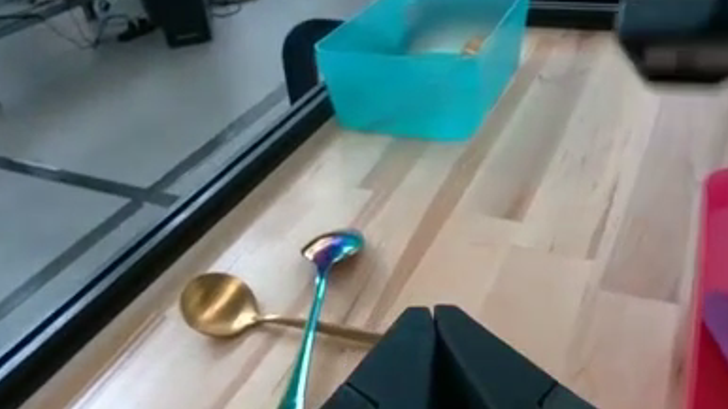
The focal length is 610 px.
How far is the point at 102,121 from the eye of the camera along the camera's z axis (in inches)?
111.27

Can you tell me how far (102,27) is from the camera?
3.94 meters

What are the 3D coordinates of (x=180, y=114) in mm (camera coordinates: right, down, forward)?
(-832, -408, 2809)

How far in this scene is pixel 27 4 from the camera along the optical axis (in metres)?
3.88

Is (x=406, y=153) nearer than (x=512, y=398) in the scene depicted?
No

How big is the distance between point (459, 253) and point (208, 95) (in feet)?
9.07

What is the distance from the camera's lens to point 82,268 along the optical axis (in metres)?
1.91

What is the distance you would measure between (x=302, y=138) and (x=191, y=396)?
0.805 ft

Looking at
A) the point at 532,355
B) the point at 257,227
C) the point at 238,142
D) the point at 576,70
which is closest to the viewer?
the point at 532,355

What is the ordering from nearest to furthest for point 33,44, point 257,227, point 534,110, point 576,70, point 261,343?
point 261,343 → point 257,227 → point 534,110 → point 576,70 → point 33,44

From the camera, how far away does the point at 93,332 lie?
32.8 cm

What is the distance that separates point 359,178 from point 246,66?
290.5cm

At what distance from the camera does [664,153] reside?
1.348 ft

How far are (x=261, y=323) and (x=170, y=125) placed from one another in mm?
2563

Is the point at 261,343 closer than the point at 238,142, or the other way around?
the point at 261,343

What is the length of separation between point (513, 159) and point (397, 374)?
0.37m

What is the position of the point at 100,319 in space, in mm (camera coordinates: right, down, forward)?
(-142, 62, 332)

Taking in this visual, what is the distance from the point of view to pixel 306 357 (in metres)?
0.29

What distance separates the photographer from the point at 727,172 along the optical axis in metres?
0.27

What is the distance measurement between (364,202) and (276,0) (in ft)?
12.96

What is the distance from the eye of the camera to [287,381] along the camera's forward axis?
28.6cm

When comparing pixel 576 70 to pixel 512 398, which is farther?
pixel 576 70

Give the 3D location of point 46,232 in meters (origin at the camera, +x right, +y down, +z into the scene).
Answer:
(-1.090, 0.098, 2.116)
